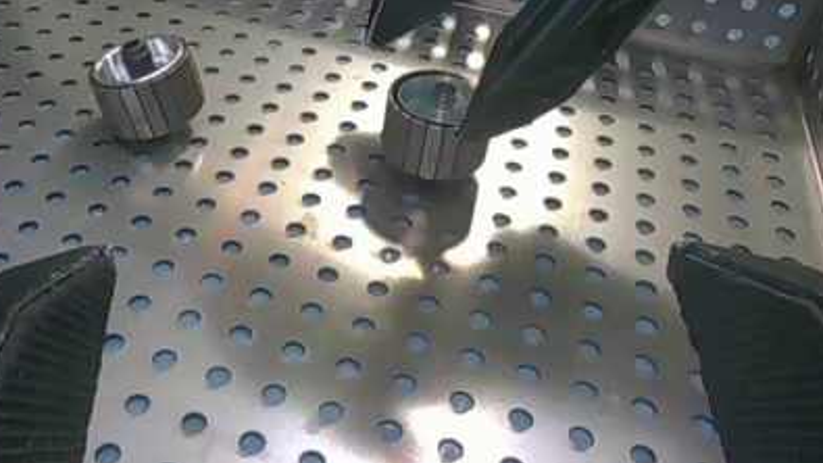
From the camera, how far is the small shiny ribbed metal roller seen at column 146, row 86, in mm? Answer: Close to 259 millimetres.
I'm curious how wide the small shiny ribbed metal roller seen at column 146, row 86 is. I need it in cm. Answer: I'd estimate 3.4 centimetres.
